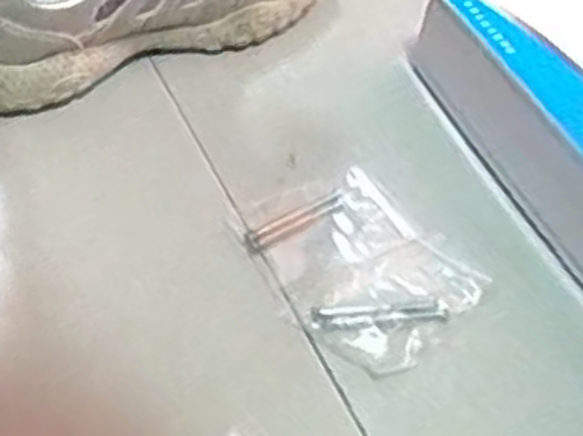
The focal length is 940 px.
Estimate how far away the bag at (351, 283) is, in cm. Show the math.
Endpoints: (266, 199), (435, 342)
Real size ~ 11.2 cm
Apparent size = sqrt((435 - 266)**2 + (342 - 199)**2) = 221 px
Distance = focal length * real size / apparent size = 940 * 11.2 / 221 = 47.6 cm
